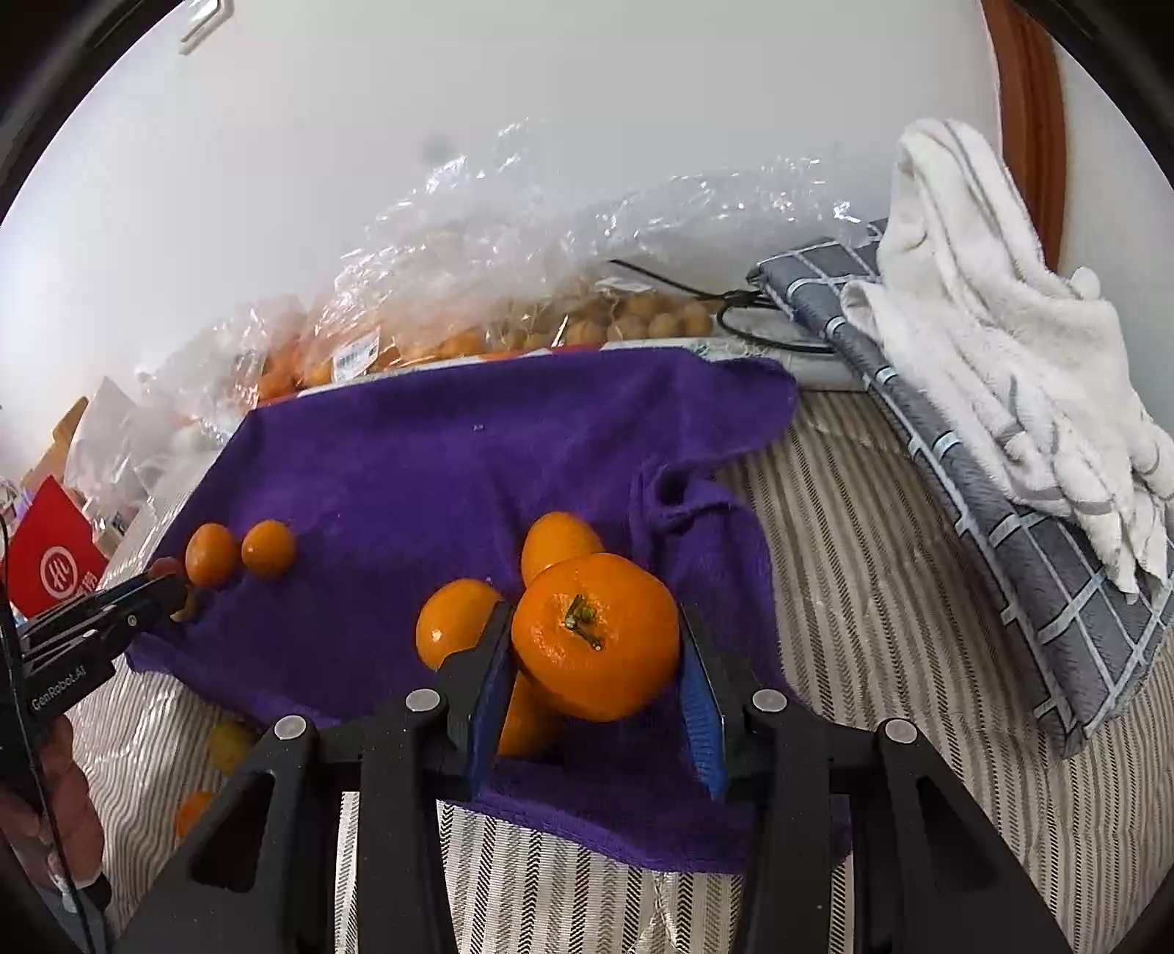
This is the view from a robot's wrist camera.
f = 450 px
the orange located at (x=596, y=637) span across:
3.8 cm.
